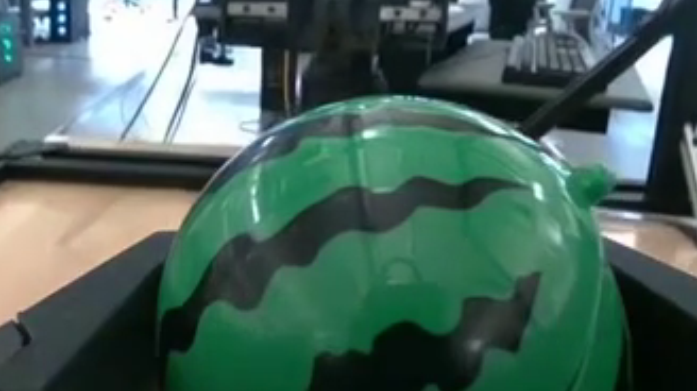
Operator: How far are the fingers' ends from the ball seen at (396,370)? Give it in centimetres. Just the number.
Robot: 4.3
